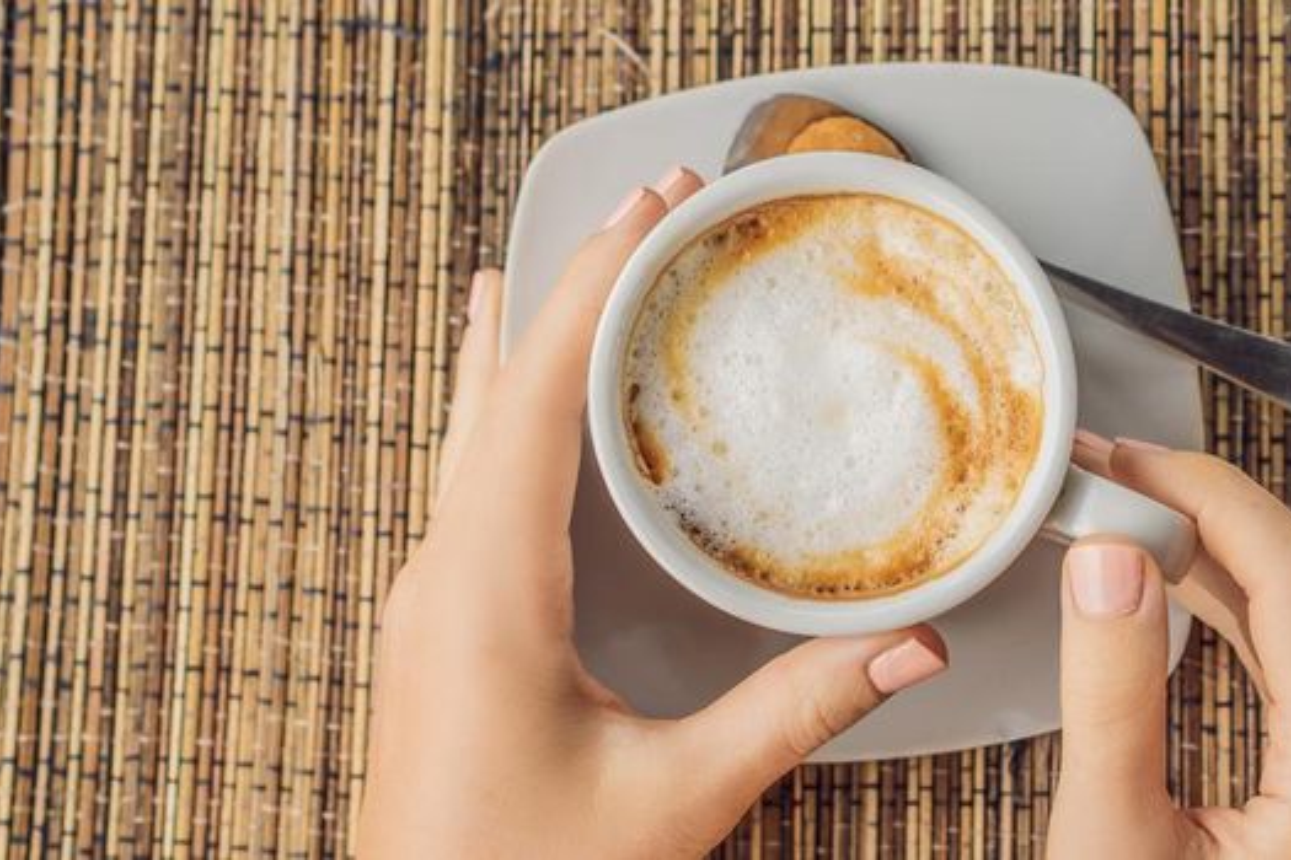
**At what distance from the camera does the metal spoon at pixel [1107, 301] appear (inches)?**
19 inches.

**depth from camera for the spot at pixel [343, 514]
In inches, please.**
22 inches.

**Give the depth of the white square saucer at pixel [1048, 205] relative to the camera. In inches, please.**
20 inches.

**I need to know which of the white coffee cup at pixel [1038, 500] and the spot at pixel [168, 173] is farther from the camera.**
The spot at pixel [168, 173].

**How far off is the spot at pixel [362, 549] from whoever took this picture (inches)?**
22 inches.

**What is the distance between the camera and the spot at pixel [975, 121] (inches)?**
20 inches.

